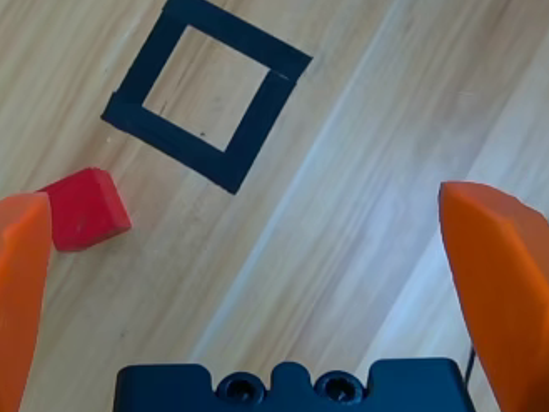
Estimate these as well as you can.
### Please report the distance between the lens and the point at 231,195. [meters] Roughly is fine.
About 0.42 m.

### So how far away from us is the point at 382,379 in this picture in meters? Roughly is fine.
Close to 0.08 m.

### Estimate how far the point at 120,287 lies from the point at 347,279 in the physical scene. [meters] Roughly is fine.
My estimate is 0.14 m.

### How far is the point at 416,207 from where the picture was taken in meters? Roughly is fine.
Roughly 0.42 m from the viewpoint.

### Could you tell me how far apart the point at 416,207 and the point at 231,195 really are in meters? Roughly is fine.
Looks like 0.12 m.

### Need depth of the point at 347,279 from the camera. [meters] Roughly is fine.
0.42 m or so.

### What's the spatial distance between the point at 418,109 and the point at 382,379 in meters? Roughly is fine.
The distance is about 0.36 m.

